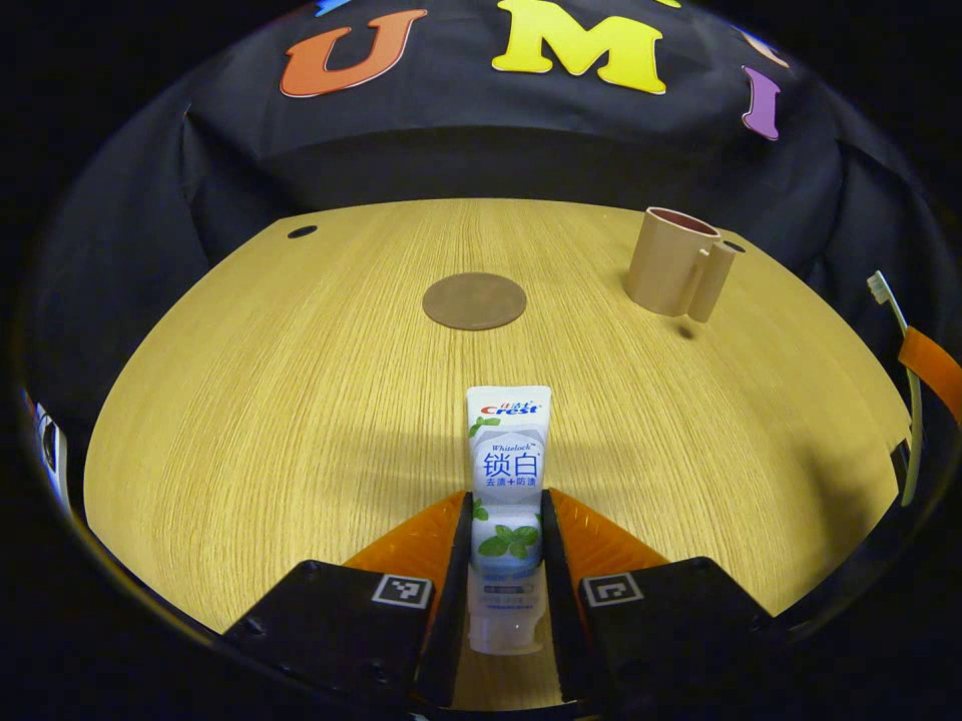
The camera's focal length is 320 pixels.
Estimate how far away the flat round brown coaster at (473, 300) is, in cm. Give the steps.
Real size ≈ 9.5 cm
Edge pixels: (422, 301), (526, 301)
Size in pixels = 526 - 422 = 104 px
Distance from the camera = focal length · real size / size in pixels = 320 · 9.5 / 104 = 29.2 cm
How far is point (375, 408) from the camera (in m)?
0.195
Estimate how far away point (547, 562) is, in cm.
8.9
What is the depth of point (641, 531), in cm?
14.6
